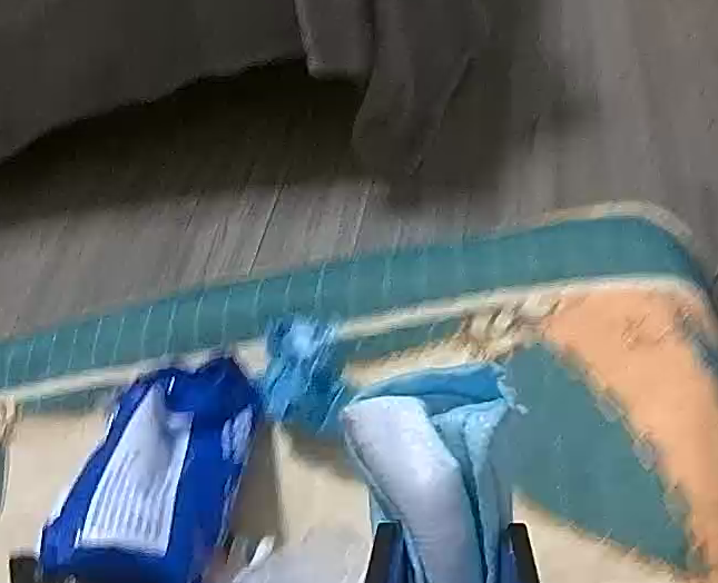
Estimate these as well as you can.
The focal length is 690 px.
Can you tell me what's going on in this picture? A gripper reaches in from the bottom of the view, with a folded, light blue, padded-looking item between its dark fingers. Near it are a dark blue package with a white label and a crumpled bright blue item, all over a patterned mat. Beyond the mat is a grey, wood-look floor with dark fabric hanging over it, and the picture is somewhat blurry.
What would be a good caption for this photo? A gripper with a folded pale blue item above a colorful mat, beside a dark blue package.
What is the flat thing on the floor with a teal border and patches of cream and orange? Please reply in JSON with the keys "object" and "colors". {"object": "rug or mat", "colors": ["teal", "cream", "orange"]}
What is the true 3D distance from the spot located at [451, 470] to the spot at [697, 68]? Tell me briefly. approx 90.0 cm
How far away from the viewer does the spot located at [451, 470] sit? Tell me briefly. Depth: 10.6 cm.
